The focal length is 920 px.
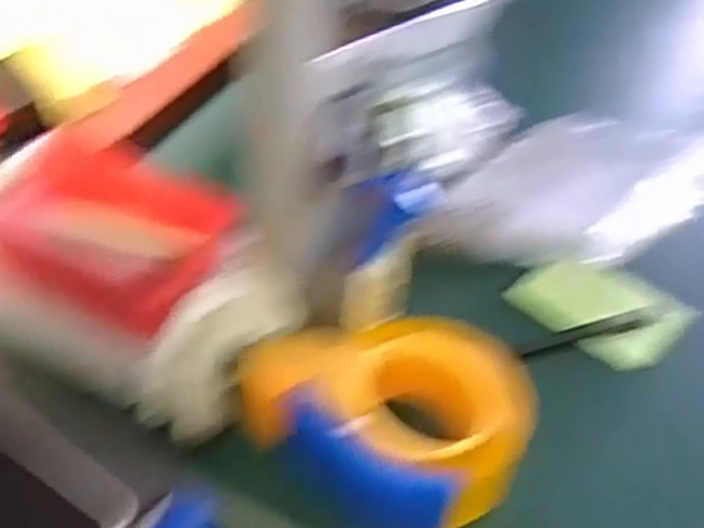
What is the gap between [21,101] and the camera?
2.325 feet

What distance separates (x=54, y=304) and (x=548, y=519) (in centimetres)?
31.9

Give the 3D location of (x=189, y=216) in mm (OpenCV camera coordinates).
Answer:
(-108, -32, 613)

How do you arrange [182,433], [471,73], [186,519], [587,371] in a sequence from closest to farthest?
[186,519] → [182,433] → [587,371] → [471,73]

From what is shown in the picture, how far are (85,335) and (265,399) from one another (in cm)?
12.3

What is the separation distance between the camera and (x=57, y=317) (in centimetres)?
55.6

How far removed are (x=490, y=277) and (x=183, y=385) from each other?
23.2 cm

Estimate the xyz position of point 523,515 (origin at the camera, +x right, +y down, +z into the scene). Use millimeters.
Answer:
(101, 148, 549)

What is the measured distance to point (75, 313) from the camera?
554 millimetres

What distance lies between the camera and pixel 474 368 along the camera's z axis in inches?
20.45

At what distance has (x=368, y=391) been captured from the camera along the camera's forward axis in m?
0.516

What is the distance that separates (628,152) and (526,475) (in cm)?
26.1

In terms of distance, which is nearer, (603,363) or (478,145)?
(603,363)

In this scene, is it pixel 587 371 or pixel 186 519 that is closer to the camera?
pixel 186 519

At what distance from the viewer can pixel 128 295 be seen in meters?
0.554

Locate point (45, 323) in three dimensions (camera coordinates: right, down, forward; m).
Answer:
(-0.186, 0.036, 0.556)

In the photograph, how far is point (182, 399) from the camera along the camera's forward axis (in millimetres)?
522

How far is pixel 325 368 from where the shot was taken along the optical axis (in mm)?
526

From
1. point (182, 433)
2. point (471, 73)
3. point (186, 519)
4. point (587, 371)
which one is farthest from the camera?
point (471, 73)

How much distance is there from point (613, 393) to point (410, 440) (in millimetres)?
151

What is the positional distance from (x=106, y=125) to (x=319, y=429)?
0.969 feet

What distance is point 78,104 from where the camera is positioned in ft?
2.367

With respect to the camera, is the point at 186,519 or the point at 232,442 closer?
the point at 186,519
